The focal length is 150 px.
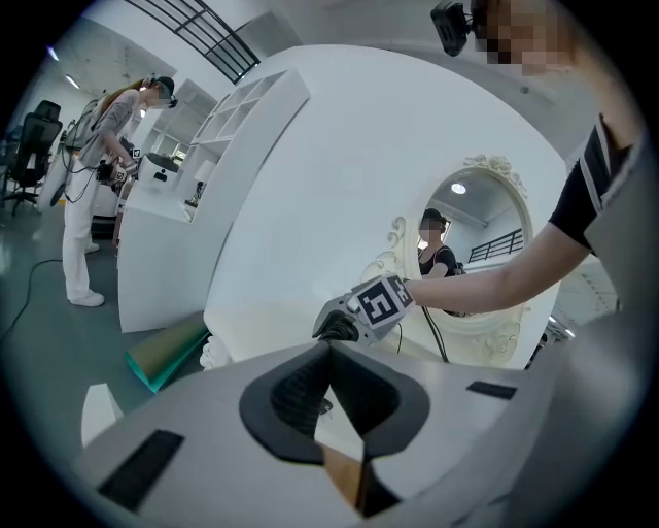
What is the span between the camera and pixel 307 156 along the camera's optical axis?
0.72 metres

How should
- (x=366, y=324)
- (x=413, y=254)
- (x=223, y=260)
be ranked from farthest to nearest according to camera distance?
(x=223, y=260)
(x=413, y=254)
(x=366, y=324)

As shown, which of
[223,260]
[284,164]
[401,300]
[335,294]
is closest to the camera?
[401,300]

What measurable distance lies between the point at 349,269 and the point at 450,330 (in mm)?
409

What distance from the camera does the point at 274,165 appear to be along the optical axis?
2.651ft

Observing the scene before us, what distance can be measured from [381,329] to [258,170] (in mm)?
1070

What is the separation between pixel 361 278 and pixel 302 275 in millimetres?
252

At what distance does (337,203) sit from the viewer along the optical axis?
2.016 ft

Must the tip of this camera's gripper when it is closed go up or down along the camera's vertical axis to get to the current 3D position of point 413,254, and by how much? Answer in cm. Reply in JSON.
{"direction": "up", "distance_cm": 7.8}

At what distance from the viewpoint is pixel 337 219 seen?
1.990ft

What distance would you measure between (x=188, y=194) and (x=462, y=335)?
186.6 cm

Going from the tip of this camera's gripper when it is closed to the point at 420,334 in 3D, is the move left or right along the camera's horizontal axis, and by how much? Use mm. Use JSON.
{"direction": "right", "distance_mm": 282}

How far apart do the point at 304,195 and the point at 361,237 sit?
0.35 meters

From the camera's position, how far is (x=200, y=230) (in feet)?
2.41

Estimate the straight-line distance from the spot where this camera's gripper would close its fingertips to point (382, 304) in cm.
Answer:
13.2

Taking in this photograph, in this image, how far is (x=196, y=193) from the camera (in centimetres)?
98.7

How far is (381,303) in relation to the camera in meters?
0.22

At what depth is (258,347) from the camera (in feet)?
0.78

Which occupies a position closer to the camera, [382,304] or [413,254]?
[382,304]

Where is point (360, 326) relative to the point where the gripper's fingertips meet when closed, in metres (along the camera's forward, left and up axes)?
(0.156, -0.050, -0.064)

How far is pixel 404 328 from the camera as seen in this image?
1.373ft

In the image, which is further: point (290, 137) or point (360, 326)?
point (290, 137)

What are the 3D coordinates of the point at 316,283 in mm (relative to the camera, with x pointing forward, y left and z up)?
(613, 47, -86)

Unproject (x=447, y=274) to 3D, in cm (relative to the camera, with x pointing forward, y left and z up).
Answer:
(45.4, -40.6, -4.5)

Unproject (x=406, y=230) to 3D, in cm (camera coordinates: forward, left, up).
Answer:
(49.1, -26.4, 10.6)

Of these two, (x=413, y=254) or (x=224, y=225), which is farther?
(x=224, y=225)

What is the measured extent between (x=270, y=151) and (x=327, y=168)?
1.643 feet
